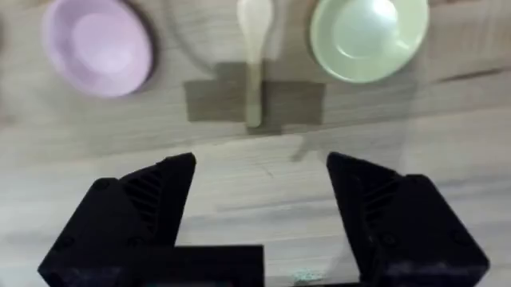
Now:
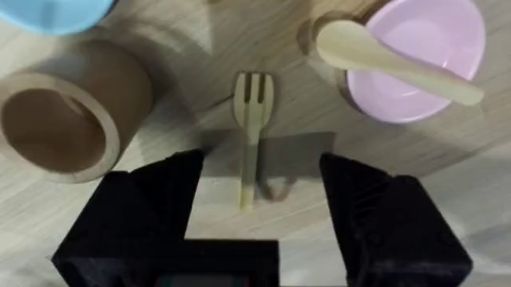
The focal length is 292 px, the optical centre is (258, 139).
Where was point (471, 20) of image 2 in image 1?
[136, 36]
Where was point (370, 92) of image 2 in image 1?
[70, 64]
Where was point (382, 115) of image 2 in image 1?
[79, 86]
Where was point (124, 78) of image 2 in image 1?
out of view
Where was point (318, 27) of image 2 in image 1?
out of view
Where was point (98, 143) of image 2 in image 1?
out of view
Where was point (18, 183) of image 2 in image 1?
out of view
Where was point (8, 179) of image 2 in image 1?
out of view
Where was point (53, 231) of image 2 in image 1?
out of view
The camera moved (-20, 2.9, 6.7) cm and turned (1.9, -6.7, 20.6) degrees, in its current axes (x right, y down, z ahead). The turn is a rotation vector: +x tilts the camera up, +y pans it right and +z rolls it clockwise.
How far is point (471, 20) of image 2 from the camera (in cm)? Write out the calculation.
Match in image 1: (136, 36)
Lens distortion: small
Corrected for the turn = (136, 36) rotated by (-1.9, 6.7, -20.6) degrees = (150, 92)
Shift in x = 150 - 471 = -321 px
Pixels from centre = 150 - 258 = -108 px
Depth = (focal length * move right - pixels from centre * move ahead) / shift = (292 * (-20) - (-108) * 6.7) / (-321) = (-5840 - (-723.6)) / (-321) = -5116.4 / (-321) = 15.9 cm
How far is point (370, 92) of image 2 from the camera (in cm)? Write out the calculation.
Match in image 1: (70, 64)
Lens distortion: small
Corrected for the turn = (70, 64) rotated by (-1.9, 6.7, -20.6) degrees = (104, 139)
Shift in x = 104 - 370 = -266 px
Pixels from centre = 104 - 258 = -154 px
Depth = (focal length * move right - pixels from centre * move ahead) / shift = (292 * (-20) - (-154) * 6.7) / (-266) = (-5840 - (-1031.8)) / (-266) = -4808.2 / (-266) = 18.1 cm
